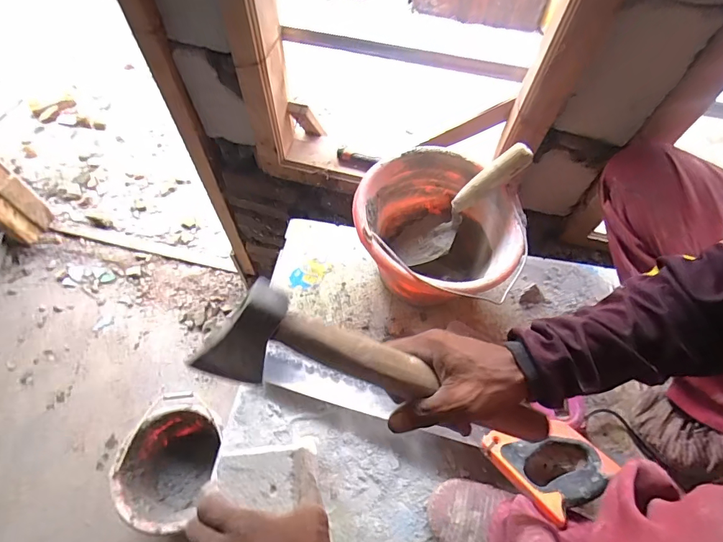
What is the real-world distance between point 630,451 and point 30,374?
171.2 cm

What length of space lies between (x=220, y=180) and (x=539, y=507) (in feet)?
2.90

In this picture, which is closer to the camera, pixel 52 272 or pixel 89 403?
pixel 89 403

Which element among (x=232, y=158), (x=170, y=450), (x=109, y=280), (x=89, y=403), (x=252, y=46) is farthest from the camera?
(x=109, y=280)

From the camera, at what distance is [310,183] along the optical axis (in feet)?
2.90

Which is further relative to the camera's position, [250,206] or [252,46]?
[250,206]

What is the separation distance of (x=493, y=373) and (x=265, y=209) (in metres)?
0.82

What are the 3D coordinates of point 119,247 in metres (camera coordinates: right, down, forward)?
(-0.921, -0.092, 1.604)

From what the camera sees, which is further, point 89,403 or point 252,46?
point 89,403

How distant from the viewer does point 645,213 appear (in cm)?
52.1

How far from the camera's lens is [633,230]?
530 mm

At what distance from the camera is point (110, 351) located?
1.45 m

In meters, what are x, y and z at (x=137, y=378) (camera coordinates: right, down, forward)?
(-0.745, 0.358, 1.399)

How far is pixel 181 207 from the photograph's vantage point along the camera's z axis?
169.3 centimetres

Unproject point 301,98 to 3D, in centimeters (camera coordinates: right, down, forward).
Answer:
(-30.7, -89.2, 212.3)

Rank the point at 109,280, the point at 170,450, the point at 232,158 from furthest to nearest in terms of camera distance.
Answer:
the point at 109,280
the point at 170,450
the point at 232,158

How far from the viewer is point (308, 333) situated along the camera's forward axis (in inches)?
11.20

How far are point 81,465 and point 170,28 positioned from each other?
4.158 ft

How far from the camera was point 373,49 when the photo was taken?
70.9 cm

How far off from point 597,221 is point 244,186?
0.77 metres

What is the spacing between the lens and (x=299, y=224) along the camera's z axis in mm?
755

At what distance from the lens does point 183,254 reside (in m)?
1.59

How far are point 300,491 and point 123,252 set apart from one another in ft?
4.97
